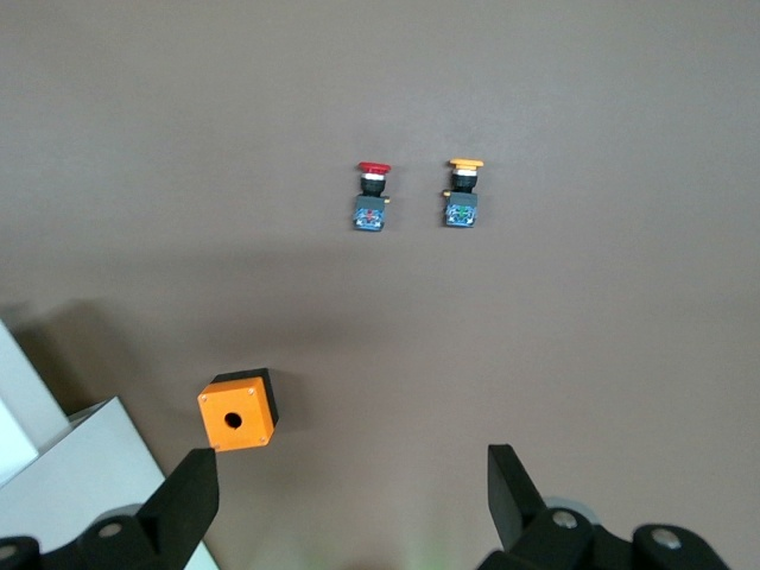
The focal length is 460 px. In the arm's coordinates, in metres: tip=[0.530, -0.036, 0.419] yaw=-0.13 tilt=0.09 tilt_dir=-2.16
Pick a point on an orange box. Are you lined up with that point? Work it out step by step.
Orange box: at (239, 410)
Where the gripper would land: (384, 268)
Gap right in the picture ≈ -0.174 m
Gap up in the picture ≈ -0.163 m
Picture right, in the arm's axes = (cos(yaw), sin(yaw)) = (cos(-0.13), sin(-0.13)) = (0.992, -0.130)
Picture up, in the arm's axes = (-sin(yaw), cos(yaw)) = (0.130, 0.992)
Move = gap right * picture right + gap up * picture up = -0.174 * (0.992, -0.130) + (-0.163) * (0.130, 0.992) = (-0.194, -0.139) m
New position = tip + move = (0.530, -0.036) + (-0.194, -0.139) = (0.336, -0.175) m
Length of the move = sqrt((-0.194)^2 + (-0.139)^2) = 0.239 m
Lined up (within 0.02 m)? 0.239 >= 0.02, so no
